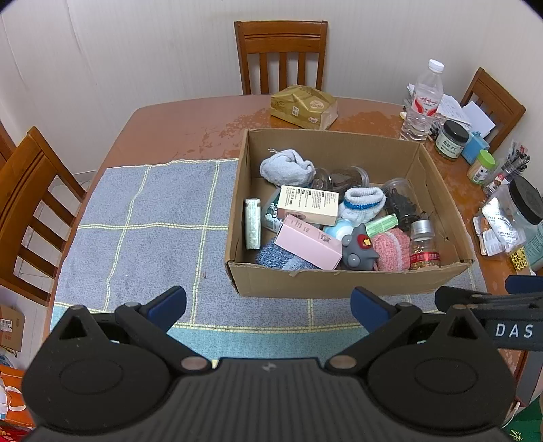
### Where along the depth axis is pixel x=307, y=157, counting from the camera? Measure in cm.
approximately 38.7 cm

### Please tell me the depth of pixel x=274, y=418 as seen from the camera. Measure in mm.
approximately 41 mm

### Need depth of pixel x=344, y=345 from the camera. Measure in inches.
approximately 11.3 in

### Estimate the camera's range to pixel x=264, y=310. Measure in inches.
approximately 12.4 in

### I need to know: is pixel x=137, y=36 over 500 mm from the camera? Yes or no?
yes

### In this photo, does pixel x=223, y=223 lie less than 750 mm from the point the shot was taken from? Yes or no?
yes

